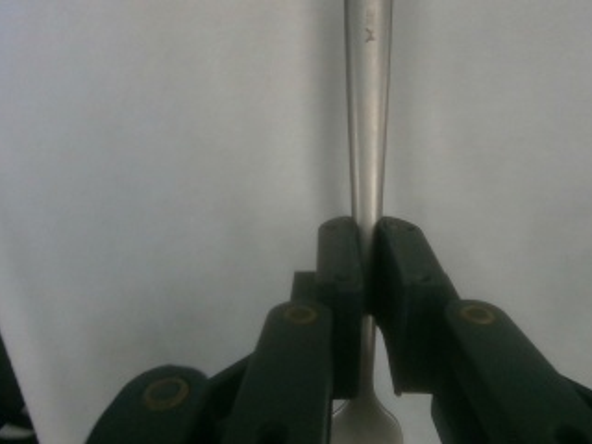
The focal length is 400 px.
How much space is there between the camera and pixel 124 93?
13.3cm

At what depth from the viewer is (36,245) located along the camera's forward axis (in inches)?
5.36

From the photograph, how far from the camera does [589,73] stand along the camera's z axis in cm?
12.8

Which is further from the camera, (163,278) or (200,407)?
(163,278)

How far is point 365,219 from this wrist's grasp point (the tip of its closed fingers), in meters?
0.02

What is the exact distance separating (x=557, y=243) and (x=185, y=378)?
0.13 metres

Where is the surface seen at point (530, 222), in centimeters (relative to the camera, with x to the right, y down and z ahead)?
(8.0, 0.0, 13.0)

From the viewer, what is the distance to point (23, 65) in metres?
0.13

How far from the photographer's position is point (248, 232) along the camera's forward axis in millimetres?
134

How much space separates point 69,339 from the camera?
0.14m

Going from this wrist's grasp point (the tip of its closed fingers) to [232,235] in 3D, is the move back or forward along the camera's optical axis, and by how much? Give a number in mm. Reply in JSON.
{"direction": "forward", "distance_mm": 23}

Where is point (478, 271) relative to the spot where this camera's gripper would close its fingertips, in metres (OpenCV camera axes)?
(0.043, 0.008, 0.020)

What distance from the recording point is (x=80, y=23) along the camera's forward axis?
5.23 inches

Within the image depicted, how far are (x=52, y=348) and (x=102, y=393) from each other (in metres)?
0.02

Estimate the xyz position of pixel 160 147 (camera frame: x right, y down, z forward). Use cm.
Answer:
(-4.3, -2.4, 13.3)

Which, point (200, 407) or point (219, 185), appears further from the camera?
point (219, 185)

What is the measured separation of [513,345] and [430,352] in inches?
0.70

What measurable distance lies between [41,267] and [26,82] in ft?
0.19

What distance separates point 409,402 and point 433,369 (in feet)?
0.18

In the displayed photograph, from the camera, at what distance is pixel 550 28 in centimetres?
12.8

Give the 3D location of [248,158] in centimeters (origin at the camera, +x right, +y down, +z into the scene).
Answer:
(-1.5, -2.1, 13.3)

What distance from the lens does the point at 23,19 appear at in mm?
133

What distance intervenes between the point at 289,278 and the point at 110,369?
6.6 centimetres

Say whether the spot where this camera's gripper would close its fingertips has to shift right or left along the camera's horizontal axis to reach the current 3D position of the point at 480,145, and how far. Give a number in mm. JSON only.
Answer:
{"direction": "right", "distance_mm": 43}
